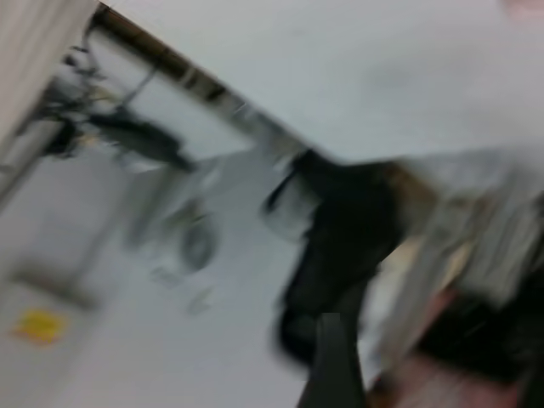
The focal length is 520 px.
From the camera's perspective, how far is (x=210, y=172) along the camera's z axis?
229.7cm

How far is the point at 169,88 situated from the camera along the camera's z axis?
3.980 ft

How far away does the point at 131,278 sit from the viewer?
8.057 ft

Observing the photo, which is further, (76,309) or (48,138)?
(76,309)

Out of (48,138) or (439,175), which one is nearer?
(439,175)

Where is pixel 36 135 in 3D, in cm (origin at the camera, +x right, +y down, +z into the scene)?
(-78.6, -24.9, 178.2)

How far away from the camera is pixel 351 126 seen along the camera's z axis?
636mm

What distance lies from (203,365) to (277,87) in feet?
7.214

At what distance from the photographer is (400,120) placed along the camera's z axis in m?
0.564

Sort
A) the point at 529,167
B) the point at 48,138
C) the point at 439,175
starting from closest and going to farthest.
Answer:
the point at 529,167 < the point at 439,175 < the point at 48,138

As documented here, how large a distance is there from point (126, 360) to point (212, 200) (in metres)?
0.867

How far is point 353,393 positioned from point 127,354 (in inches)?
100.42

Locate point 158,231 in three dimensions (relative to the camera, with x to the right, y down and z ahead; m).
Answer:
(-0.525, 0.113, 2.498)

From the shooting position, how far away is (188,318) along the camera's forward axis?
2578mm

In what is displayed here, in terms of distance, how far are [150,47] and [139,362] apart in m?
1.741

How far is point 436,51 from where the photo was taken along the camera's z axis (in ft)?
1.417

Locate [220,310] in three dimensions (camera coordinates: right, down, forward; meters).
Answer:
(-0.239, 0.524, 2.647)

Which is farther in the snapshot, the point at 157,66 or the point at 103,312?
the point at 103,312

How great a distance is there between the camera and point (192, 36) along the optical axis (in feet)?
2.078

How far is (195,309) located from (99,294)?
46.8cm

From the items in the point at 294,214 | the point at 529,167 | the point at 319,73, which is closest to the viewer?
the point at 319,73

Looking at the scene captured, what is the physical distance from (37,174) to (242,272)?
1.079 m

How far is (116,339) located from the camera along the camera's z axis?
2.440 meters
